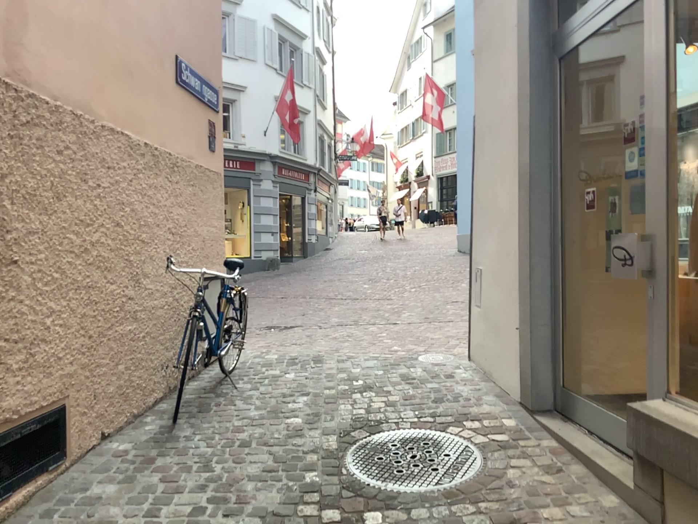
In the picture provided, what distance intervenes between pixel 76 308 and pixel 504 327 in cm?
264

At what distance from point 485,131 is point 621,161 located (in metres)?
1.09

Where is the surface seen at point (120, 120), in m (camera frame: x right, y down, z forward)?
(-1.35, -0.86, 3.49)

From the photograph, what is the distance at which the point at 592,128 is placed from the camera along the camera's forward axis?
3.60 metres

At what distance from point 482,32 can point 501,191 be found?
52.6 inches

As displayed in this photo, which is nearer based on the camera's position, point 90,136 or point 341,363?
point 90,136

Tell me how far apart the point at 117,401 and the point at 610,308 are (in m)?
3.07

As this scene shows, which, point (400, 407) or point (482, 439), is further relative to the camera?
point (400, 407)

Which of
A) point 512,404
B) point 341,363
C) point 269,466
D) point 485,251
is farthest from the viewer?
point 341,363

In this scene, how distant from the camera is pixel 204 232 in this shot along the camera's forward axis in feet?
16.2

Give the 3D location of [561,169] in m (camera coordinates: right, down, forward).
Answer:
(1.34, -0.57, 3.53)

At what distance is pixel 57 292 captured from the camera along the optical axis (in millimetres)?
2857

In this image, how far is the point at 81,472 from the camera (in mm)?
2871

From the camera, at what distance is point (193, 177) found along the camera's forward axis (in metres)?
4.69

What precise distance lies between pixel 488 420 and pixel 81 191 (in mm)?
2639

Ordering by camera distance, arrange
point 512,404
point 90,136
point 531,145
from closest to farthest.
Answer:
point 90,136 → point 531,145 → point 512,404

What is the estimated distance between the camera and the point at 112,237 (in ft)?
11.1

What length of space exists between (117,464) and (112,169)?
64.9 inches

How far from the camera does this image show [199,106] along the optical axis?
190 inches

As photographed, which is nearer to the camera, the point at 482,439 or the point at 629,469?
the point at 629,469

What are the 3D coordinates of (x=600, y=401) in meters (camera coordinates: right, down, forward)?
(1.35, 0.73, 3.04)

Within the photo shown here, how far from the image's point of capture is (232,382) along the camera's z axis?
4.45m

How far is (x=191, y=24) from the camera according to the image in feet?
15.1
